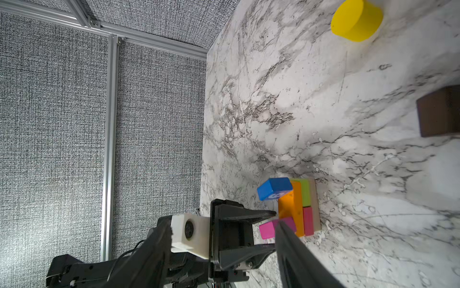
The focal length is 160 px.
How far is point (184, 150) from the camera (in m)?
0.799
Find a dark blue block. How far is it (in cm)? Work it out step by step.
Position in the image: (277, 187)
Endpoints: (257, 191), (291, 185)
Size in the image = √((291 − 257)² + (191 − 185)²) = 35 px
Physical size ≈ 4.0 cm
Distance from the camera = focal length × physical size / size in the image = 160 × 4.0 / 35 = 18.3 cm
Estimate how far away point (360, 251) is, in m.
0.162
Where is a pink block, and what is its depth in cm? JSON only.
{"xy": [309, 229], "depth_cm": 19.2}
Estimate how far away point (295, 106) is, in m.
0.248
